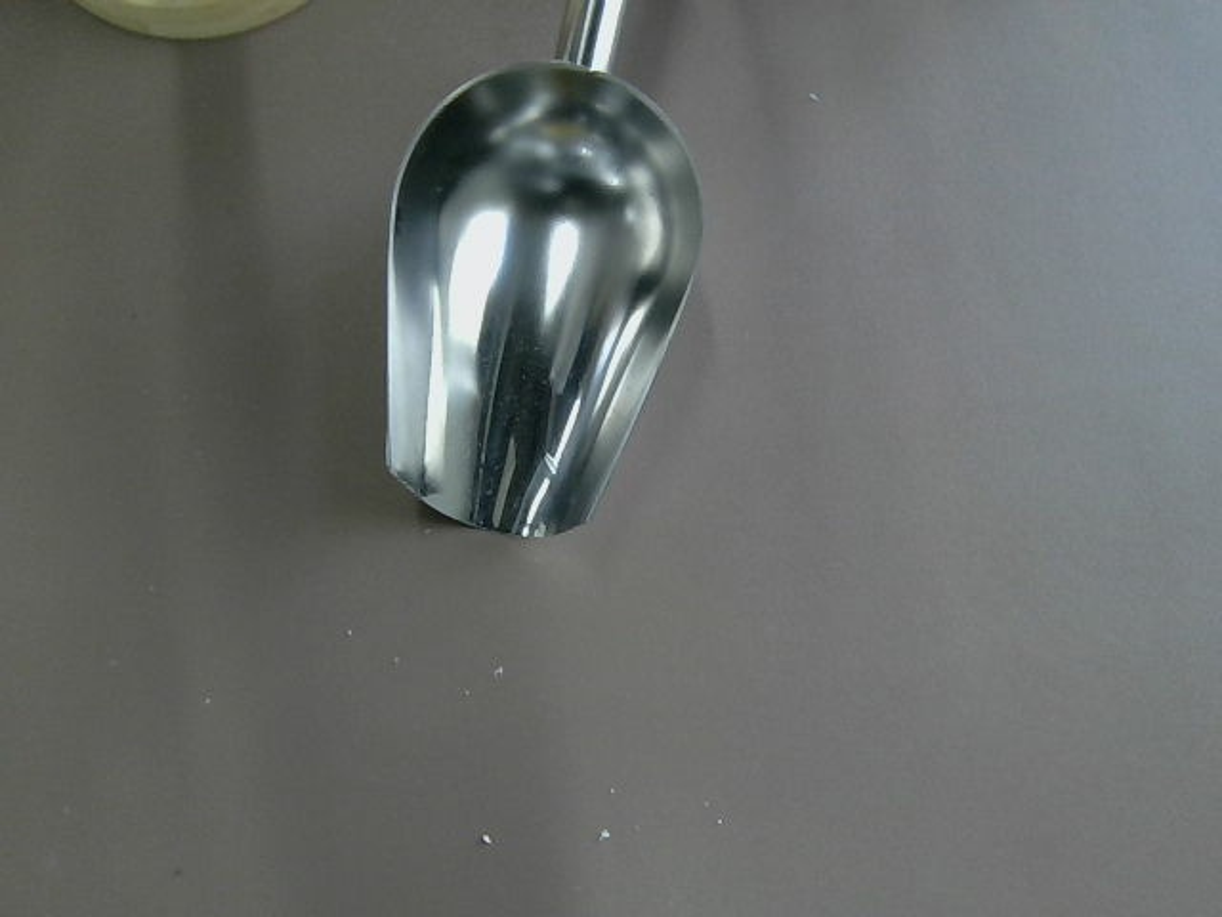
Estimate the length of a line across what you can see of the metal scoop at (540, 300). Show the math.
True size ≈ 14.9 cm
Opposite edges: (526, 537), (556, 53)
Size in the image = √((556 − 526)² + (537 − 53)²) = 485 px
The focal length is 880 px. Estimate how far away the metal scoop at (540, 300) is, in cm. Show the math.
Distance = focal length × true size / size in the image = 880 × 14.9 / 485 = 27.0 cm
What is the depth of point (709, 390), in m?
0.304
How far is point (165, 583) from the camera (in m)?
0.307
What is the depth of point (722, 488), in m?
0.301
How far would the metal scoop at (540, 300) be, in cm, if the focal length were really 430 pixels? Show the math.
Distance = focal length × true size / size in the image = 430 × 14.9 / 485 = 13.2 cm
